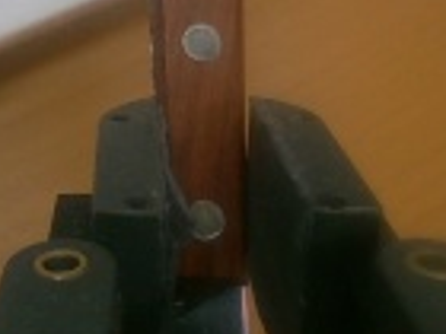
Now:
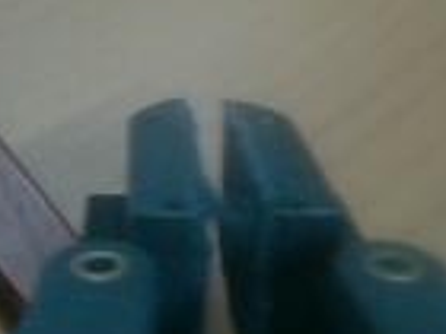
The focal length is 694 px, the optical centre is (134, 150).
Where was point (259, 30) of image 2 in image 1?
hidden
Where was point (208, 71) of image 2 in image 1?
hidden
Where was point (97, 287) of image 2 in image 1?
on the gripper
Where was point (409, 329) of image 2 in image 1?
on the gripper
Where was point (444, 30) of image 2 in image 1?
hidden
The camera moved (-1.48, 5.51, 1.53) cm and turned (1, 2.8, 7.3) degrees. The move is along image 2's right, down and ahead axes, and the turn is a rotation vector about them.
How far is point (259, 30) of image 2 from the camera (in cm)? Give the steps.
Match in image 1: hidden, so can't triangulate
Depth by eye ≈ 14.6 cm
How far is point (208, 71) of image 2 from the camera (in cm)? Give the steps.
Match in image 1: hidden, so can't triangulate
Depth by eye ≈ 13.8 cm
